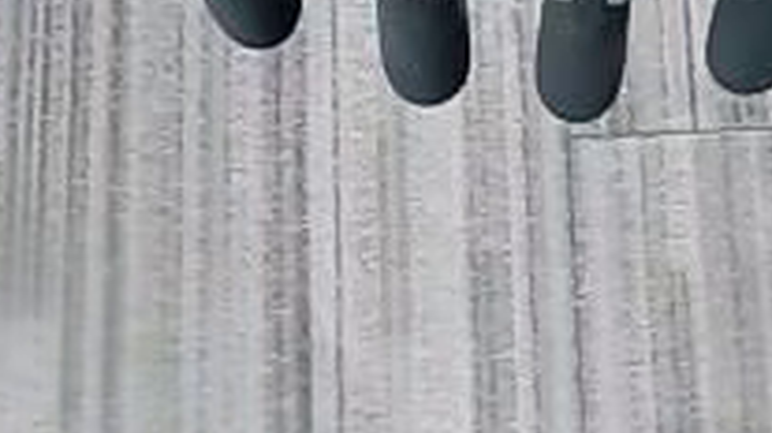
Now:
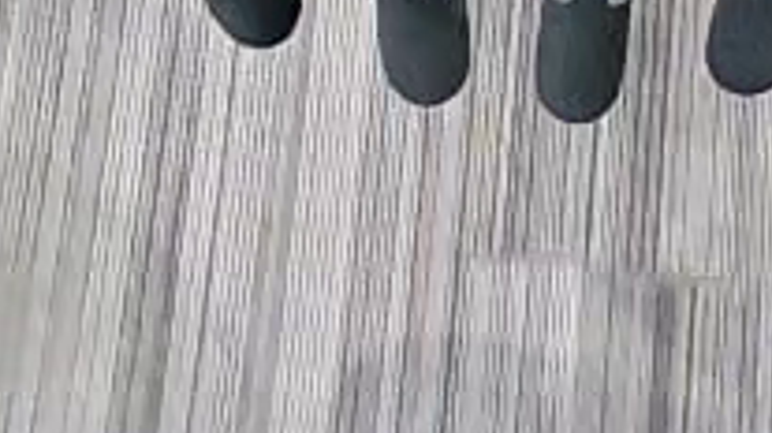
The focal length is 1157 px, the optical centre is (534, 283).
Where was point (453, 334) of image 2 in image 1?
[570, 215]
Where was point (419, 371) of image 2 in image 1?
[543, 255]
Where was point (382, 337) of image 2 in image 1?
[503, 229]
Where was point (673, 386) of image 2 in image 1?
out of view
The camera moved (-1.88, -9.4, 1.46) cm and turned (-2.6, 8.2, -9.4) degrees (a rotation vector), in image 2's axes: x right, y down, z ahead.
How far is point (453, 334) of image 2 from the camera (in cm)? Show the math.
In image 1: (570, 215)
Lens distortion: small
Without the rotation = (570, 215) rotated by (2.6, -8.2, 9.4) degrees = (420, 155)
Parallax in y = 155 - 334 = -179 px
Pixels from centre = 155 - 283 = -128 px
Depth = (focal length * move down - pixels from centre * move ahead) / parallax = (1157 * (-9.4) - (-128) * 1.46) / (-179) = (-10875.8 - (-186.88)) / (-179) = -10688.92 / (-179) = 59.7 cm
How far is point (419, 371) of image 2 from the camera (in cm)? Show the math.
In image 1: (543, 255)
Lens distortion: small
Without the rotation = (543, 255) rotated by (2.6, -8.2, 9.4) degrees = (386, 190)
Parallax in y = 190 - 371 = -181 px
Pixels from centre = 190 - 283 = -93 px
Depth = (focal length * move down - pixels from centre * move ahead) / parallax = (1157 * (-9.4) - (-93) * 1.46) / (-181) = (-10875.8 - (-135.78)) / (-181) = -10740.02 / (-181) = 59.3 cm
